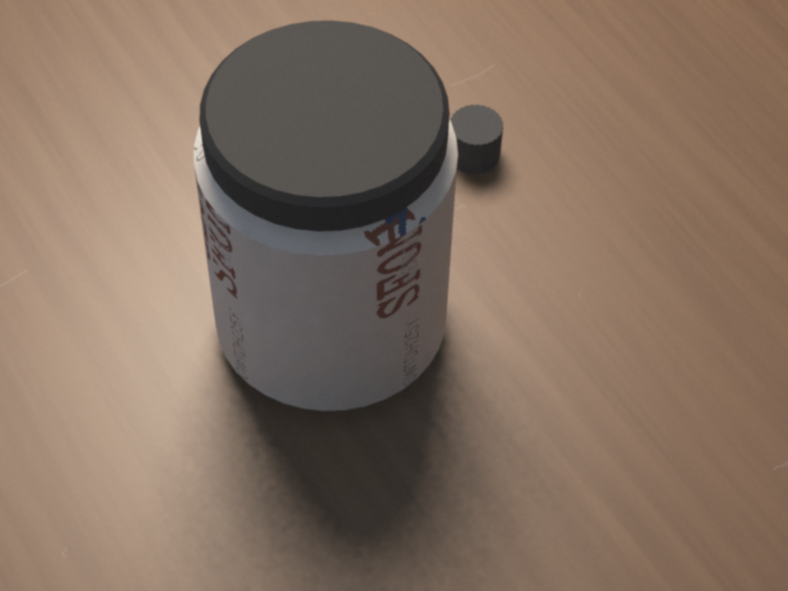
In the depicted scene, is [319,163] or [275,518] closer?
[319,163]

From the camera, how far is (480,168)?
1.951 feet

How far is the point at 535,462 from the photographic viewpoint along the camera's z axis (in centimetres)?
52.6

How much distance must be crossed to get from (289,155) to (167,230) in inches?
5.31

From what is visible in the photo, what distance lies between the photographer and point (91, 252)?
574 mm

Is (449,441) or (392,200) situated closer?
(392,200)

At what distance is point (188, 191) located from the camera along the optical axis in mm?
590

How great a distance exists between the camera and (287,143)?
45.9 cm

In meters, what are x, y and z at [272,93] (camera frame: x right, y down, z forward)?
(-0.035, -0.059, 0.470)

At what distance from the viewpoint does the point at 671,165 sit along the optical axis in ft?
1.971

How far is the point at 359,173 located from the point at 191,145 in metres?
0.165

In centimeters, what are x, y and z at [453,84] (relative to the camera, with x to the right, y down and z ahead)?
(2.3, -8.1, 62.3)

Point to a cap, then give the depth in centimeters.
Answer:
(477,138), 58.5 centimeters

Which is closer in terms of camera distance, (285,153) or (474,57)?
(285,153)

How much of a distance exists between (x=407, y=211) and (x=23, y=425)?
0.514 ft

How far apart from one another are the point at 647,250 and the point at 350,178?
0.535 ft

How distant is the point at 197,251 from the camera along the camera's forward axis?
22.62 inches

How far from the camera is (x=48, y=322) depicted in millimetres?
556
